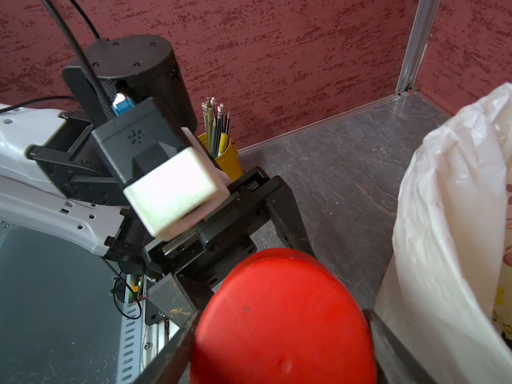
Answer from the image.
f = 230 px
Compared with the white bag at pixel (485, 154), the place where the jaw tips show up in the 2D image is lower.
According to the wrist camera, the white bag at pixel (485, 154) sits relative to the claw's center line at 4.2 cm up.
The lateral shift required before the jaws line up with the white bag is 14.3 cm right.
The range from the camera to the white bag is 15.8 cm.
